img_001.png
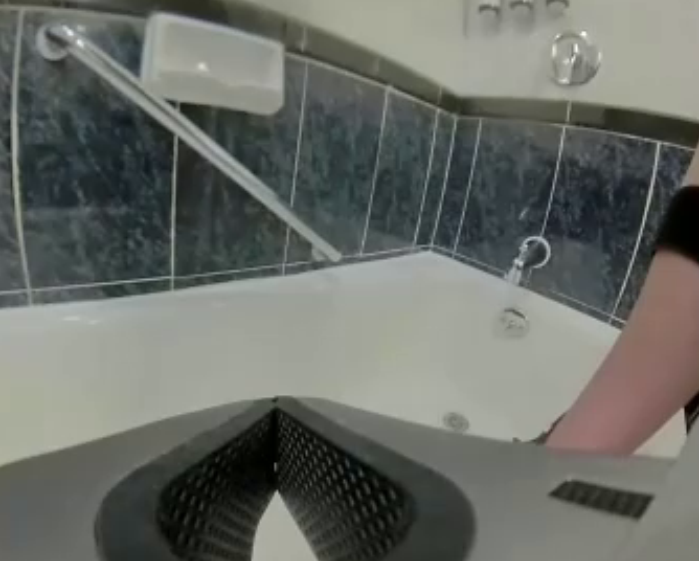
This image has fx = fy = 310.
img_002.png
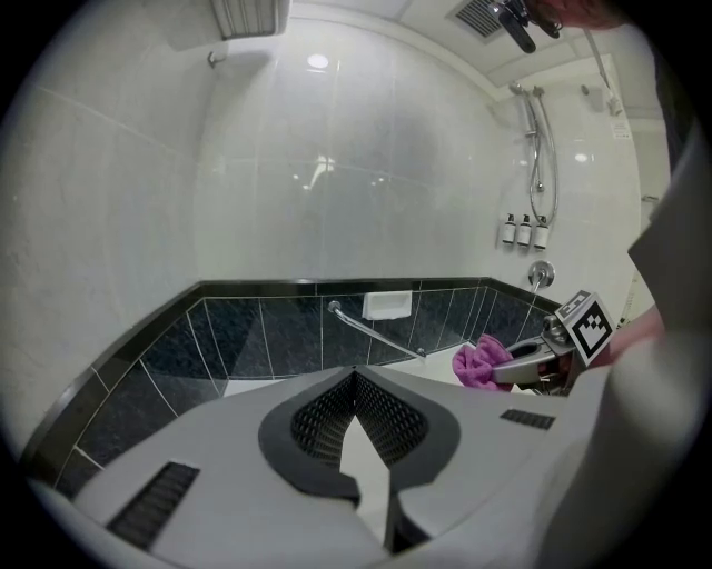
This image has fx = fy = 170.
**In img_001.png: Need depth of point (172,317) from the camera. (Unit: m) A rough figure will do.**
0.45 meters.

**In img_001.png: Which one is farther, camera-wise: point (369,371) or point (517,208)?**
Point (517,208).

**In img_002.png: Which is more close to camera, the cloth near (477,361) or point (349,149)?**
The cloth near (477,361).

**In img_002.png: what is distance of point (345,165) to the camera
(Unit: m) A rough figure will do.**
0.50 meters.

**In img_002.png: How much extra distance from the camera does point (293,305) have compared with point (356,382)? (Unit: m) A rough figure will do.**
0.50 meters.

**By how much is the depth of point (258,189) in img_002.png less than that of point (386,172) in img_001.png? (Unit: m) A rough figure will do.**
0.29 meters.

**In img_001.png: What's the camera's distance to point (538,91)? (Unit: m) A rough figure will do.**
0.70 meters.

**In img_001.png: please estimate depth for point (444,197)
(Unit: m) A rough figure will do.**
0.97 meters.

